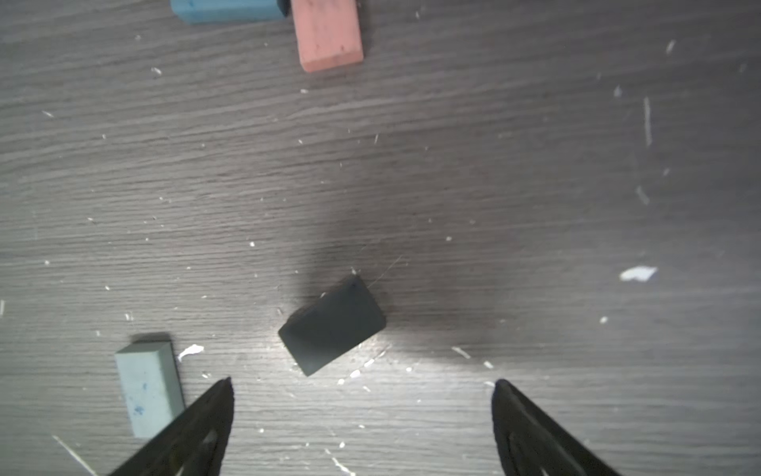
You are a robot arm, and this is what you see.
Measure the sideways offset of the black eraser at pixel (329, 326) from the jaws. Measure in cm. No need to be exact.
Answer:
Left 2cm
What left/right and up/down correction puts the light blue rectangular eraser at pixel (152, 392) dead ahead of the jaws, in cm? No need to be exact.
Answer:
Left 11cm, down 3cm
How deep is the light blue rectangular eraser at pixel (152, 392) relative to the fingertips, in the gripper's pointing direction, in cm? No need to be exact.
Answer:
Roughly 2cm
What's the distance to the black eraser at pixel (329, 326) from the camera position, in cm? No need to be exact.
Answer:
Roughly 12cm
